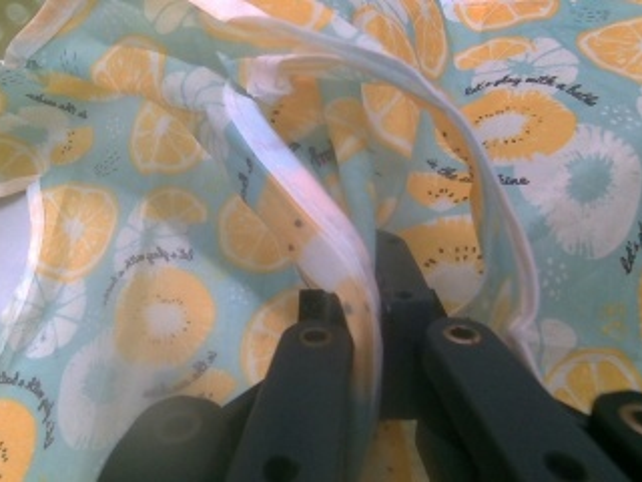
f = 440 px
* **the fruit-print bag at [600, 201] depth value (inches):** 6.3
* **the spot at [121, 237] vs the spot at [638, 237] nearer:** spot at [638, 237]
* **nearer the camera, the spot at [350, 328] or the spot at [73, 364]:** spot at [350, 328]
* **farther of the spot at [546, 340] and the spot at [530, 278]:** spot at [546, 340]
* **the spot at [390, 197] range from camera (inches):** 6.5
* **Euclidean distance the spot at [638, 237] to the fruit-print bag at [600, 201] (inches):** 0.7
